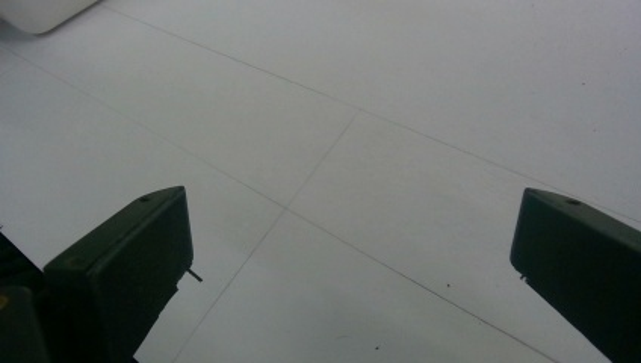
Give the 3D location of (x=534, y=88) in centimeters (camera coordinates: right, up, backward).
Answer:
(15.7, 6.8, -23.8)

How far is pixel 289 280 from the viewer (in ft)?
0.600

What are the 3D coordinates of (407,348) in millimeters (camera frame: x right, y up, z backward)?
(43, -82, -161)

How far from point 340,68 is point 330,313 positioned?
0.186m

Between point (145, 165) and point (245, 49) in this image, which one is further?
point (245, 49)

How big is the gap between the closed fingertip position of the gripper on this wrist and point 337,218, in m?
0.088

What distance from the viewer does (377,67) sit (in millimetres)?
263

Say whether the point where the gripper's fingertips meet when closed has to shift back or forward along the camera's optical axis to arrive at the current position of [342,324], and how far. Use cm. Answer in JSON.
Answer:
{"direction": "forward", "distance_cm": 5.7}

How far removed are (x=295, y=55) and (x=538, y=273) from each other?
248 mm

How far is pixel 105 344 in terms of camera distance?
57 millimetres

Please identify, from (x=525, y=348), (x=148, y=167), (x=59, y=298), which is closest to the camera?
(x=59, y=298)

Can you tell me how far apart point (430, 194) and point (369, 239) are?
4.8 cm

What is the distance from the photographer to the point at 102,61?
29.9 cm

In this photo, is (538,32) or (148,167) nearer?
(148,167)

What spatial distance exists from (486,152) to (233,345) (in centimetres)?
19.0

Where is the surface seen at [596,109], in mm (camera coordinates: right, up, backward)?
(190, 49, -224)

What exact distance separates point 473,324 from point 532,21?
0.257m

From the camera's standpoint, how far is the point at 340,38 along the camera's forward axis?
285 millimetres

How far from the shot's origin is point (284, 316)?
173mm

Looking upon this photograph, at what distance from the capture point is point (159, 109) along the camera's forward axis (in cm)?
26.1

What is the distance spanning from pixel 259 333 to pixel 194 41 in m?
0.260

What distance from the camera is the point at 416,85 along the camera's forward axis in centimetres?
24.9

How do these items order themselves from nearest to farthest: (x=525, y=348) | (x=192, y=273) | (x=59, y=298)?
(x=59, y=298) → (x=525, y=348) → (x=192, y=273)

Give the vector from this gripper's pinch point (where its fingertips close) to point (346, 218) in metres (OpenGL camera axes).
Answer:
(0.007, -0.016, -0.086)

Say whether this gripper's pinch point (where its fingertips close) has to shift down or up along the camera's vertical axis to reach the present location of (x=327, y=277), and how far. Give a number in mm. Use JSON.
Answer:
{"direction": "down", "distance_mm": 47}

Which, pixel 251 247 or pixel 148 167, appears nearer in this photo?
pixel 251 247

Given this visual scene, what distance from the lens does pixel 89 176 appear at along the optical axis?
23.3 cm
